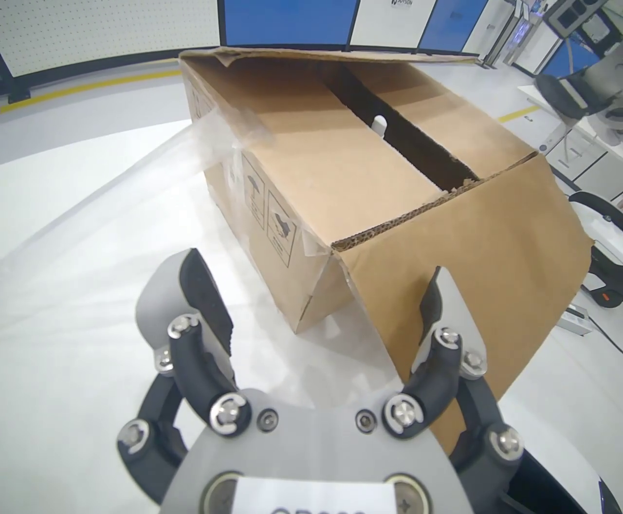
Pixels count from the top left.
The point at (464,117) and the point at (77,61): which one is nearer to the camera?
point at (464,117)

What's the as-the-crow-flies distance from the point at (524,204) to the point at (100,71)? (in cm) Leave out the unit.
260.1

Checking: how far is the point at (295,192) from the point at (464,117)? (in cm) Leave out the unit.
26.1

So how far away from us is the point at (263,304) in this picture? (in cm) Leave out the unit.
25.8

So how far is the point at (263,304) from the point at (77,61)? (in cm) Leave out the unit.
241.6

